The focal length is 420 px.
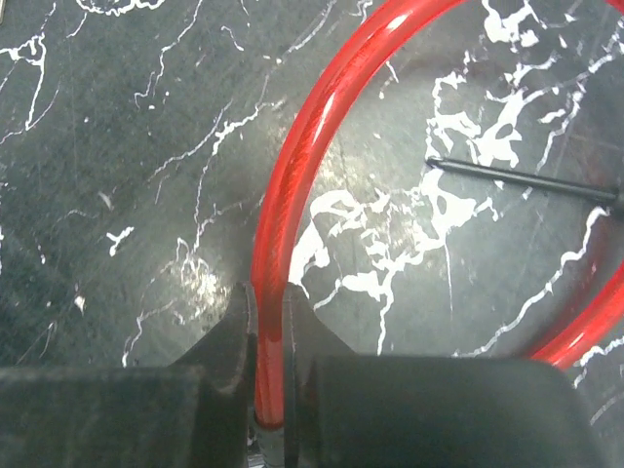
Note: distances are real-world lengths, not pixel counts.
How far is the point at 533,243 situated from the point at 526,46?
3.47 inches

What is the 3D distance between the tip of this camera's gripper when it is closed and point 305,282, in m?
0.05

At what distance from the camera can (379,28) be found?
0.12 meters

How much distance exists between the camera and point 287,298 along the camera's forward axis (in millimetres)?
123

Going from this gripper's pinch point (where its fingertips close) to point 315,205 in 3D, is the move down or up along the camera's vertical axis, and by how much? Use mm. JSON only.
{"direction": "up", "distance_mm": 32}

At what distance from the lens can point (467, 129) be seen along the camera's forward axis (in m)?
0.20

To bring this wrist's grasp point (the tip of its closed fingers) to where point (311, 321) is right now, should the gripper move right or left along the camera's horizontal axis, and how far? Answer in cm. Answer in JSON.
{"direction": "right", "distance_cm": 1.9}

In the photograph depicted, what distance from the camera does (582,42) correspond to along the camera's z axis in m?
0.20

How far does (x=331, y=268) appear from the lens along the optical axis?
19.5cm

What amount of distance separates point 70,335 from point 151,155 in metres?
0.09

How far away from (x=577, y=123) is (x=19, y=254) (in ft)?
0.85

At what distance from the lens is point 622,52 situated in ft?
0.65

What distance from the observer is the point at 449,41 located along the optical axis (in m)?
0.19

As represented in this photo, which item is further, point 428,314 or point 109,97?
point 428,314

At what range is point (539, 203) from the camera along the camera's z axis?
0.20m

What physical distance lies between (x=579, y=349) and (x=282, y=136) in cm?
16.4

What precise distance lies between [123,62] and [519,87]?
176mm

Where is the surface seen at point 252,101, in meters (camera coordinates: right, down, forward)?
(-0.027, -0.058, 0.185)

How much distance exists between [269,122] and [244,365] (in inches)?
5.20

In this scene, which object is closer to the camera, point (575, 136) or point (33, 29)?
point (33, 29)

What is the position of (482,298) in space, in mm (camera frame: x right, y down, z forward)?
(79, 30, 203)

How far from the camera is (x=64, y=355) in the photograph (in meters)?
0.19

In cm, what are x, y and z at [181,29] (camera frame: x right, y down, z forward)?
(-5.7, -8.9, 17.9)

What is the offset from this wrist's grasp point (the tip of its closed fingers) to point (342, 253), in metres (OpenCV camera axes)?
(0.033, -0.010, 0.047)
